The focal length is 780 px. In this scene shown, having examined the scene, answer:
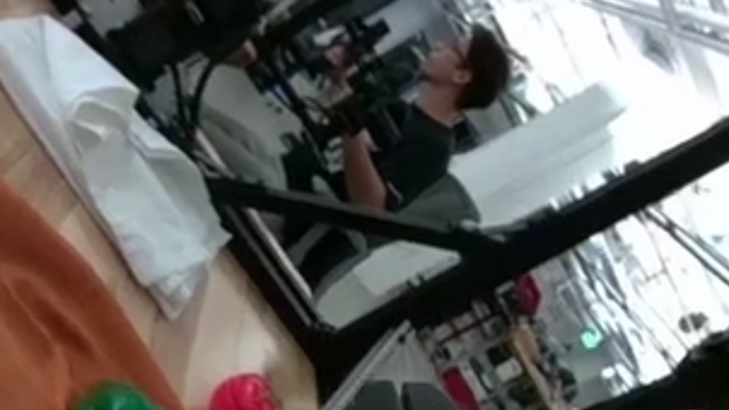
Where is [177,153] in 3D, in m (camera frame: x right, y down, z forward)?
(-0.178, -0.048, 0.747)

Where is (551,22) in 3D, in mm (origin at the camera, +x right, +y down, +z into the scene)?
(1035, -1001, 4508)

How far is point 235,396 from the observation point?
0.53 meters

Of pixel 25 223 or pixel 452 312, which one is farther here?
pixel 452 312

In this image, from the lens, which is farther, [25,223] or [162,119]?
[162,119]

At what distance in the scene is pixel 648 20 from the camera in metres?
4.38

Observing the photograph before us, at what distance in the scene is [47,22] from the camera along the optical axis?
0.61 m

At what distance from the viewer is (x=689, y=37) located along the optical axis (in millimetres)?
4311

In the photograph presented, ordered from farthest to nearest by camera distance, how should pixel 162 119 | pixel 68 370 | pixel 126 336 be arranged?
pixel 162 119
pixel 126 336
pixel 68 370

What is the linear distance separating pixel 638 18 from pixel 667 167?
153.11 inches

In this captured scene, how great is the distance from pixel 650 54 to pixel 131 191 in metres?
4.29

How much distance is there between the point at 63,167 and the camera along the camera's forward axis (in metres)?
0.54

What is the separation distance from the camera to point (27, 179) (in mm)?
488

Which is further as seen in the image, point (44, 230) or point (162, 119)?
point (162, 119)

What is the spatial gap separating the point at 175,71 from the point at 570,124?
3.14 metres

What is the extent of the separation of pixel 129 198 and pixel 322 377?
0.37 meters

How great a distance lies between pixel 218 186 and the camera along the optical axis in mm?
817

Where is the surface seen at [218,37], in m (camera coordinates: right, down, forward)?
(-0.147, -0.166, 0.798)

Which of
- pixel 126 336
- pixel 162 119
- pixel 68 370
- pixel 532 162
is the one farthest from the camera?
pixel 532 162

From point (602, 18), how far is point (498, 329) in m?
1.82

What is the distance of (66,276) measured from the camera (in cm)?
40.0

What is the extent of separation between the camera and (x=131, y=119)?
0.69 meters

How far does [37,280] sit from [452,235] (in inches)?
21.85
